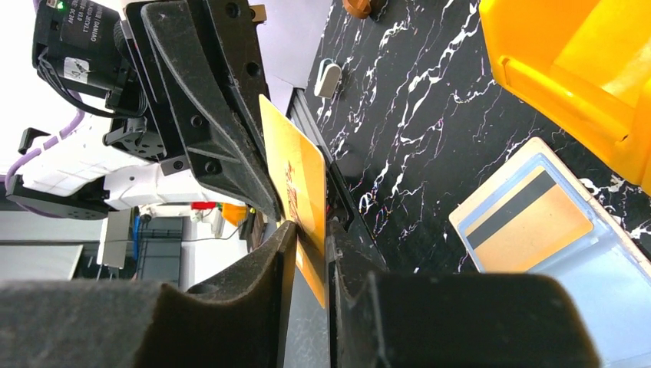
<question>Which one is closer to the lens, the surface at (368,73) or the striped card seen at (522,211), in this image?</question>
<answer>striped card seen at (522,211)</answer>
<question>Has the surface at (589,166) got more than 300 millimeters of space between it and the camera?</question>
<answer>no</answer>
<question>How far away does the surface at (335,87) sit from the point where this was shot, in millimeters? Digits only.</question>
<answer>586</answer>
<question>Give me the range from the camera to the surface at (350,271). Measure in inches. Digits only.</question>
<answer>3.3</answer>
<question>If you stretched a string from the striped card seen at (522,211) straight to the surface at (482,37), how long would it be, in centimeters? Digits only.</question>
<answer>16.3</answer>
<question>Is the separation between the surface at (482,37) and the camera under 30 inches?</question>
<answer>yes</answer>
